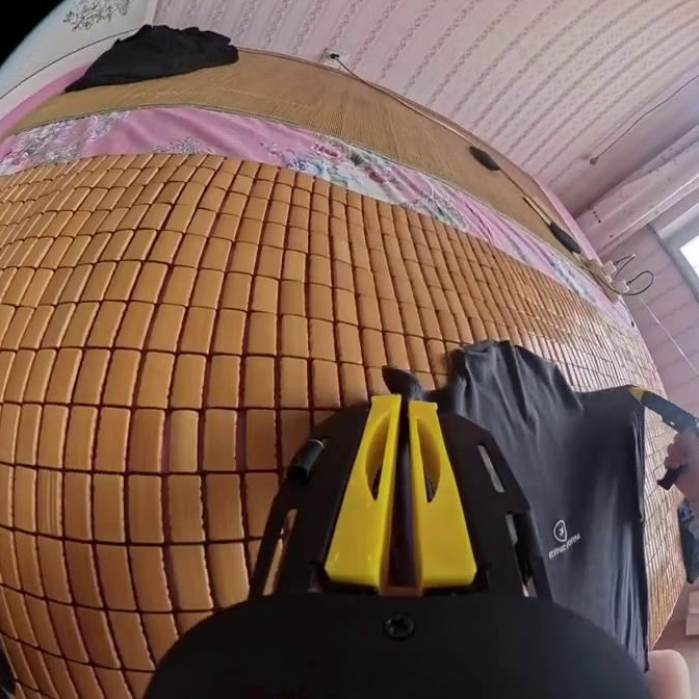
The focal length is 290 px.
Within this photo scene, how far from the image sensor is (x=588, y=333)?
1.801 ft

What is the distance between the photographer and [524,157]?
1.300m

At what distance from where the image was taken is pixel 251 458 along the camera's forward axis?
17.9 cm

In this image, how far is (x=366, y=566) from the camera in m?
0.055

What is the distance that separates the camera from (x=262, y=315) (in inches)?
9.40

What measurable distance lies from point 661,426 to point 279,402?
1.094 m

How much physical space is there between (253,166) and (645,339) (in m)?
2.049

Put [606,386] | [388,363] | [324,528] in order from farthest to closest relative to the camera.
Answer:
[606,386] > [388,363] > [324,528]

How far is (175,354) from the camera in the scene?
19.6cm

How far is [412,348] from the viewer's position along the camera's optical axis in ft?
0.929

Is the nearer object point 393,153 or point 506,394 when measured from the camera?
point 506,394

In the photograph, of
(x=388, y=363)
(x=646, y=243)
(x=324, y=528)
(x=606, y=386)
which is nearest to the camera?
(x=324, y=528)

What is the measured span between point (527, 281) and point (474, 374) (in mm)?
348

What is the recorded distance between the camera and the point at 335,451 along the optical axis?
90 mm

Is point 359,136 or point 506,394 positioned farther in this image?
point 359,136

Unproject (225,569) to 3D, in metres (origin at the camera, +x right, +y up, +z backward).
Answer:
(-0.081, -0.123, -0.136)

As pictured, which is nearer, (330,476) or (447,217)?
(330,476)

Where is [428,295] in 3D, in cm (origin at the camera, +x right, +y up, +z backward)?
(9.1, 6.5, -33.7)

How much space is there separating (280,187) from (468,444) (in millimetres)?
369

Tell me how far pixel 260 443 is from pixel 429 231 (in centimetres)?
38.4

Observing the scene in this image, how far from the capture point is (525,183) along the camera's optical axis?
1.075 metres

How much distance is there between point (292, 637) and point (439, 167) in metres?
0.812

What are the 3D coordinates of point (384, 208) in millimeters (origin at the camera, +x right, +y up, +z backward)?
(44, 209, -410)
